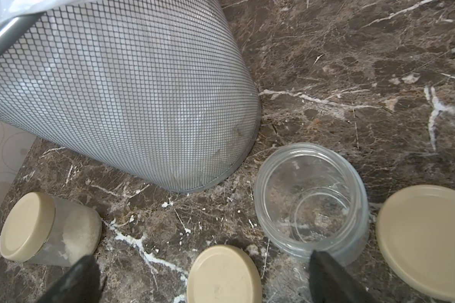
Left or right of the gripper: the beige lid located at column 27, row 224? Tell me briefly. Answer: Hmm, left.
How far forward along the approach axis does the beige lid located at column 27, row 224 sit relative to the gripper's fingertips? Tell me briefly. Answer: Looks like 7.1 in.
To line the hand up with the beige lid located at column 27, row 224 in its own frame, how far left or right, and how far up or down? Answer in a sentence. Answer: Go 9.2 in left and 7.0 in down.
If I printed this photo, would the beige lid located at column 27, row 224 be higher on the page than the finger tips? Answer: Yes.
